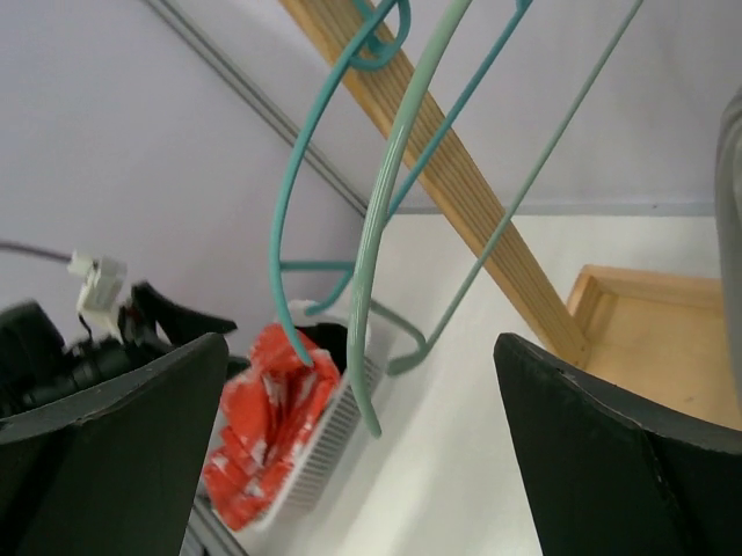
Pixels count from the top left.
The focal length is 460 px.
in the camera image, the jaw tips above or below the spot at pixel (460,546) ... above
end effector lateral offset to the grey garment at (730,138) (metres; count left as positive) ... -0.248
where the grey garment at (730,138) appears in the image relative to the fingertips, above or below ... above
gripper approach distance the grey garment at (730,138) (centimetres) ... 18.8
